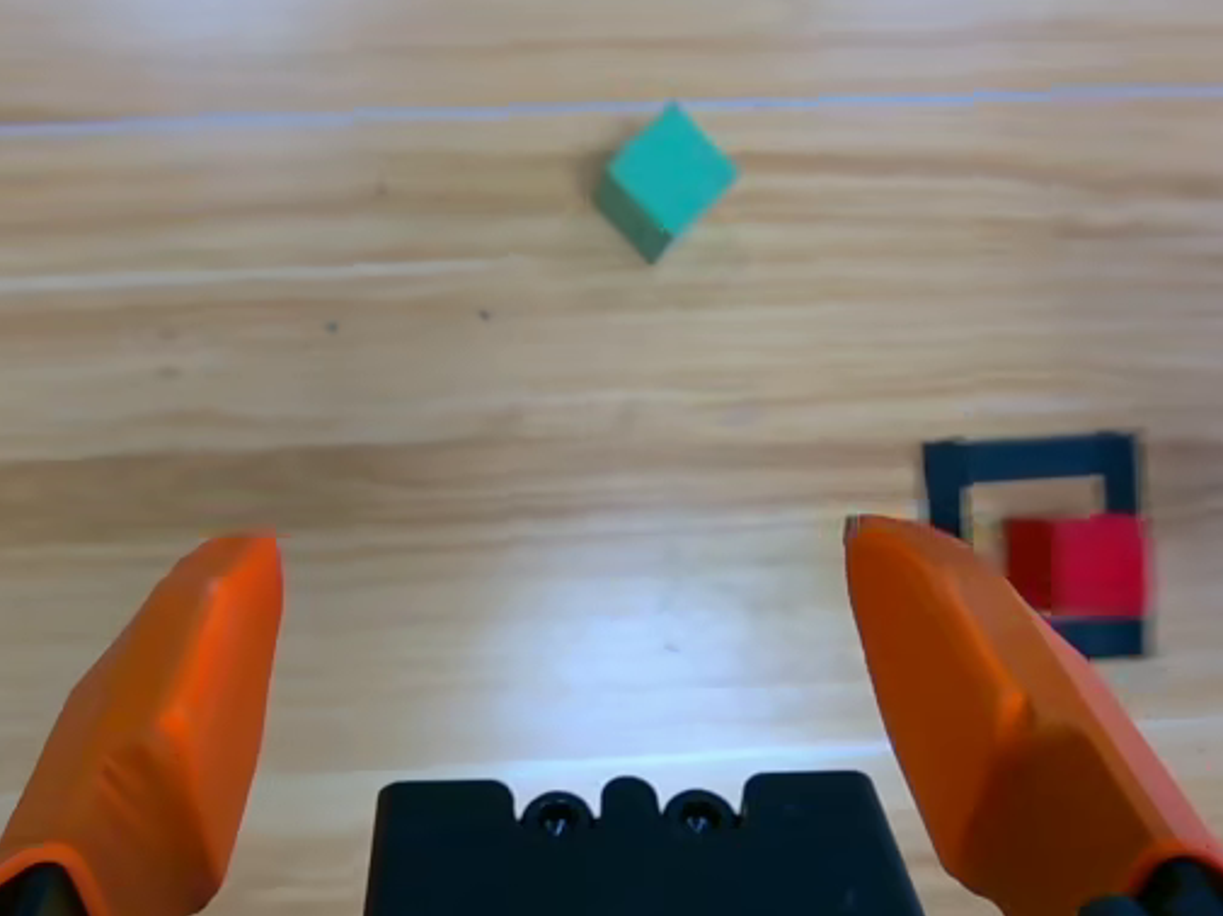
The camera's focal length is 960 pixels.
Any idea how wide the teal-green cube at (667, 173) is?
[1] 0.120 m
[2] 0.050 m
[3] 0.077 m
2
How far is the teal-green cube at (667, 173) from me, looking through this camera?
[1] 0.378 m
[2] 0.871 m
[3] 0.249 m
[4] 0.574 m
1
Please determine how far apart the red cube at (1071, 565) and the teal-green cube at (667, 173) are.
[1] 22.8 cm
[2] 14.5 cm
1
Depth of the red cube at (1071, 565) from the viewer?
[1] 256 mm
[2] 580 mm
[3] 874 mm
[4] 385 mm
4
